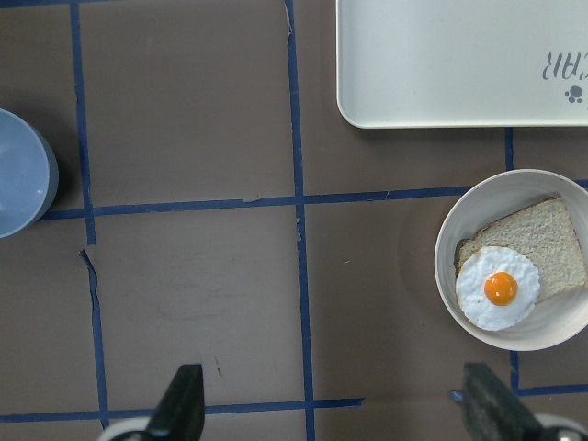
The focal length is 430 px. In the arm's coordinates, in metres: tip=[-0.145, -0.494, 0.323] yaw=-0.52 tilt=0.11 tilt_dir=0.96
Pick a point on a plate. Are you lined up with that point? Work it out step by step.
Plate: at (551, 335)
Spot straight below the gripper: (307, 270)
Offset right in the picture ≈ 0.271 m
Offset up in the picture ≈ -0.077 m
Picture right, in the arm's axes = (cos(yaw), sin(yaw)) = (cos(-0.52), sin(-0.52)) = (0.868, -0.497)
Picture up, in the arm's axes = (-sin(yaw), cos(yaw)) = (0.497, 0.868)
Move = offset right × picture right + offset up × picture up = 0.271 × (0.868, -0.497) + (-0.077) × (0.497, 0.868) = (0.197, -0.202) m
Target = tip + move = (-0.145, -0.494) + (0.197, -0.202) = (0.052, -0.696) m
Distance to move = √(0.197² + (-0.202)²) = 0.282 m
Lined up (within 0.02 m)? 0.282 ≥ 0.02, so no
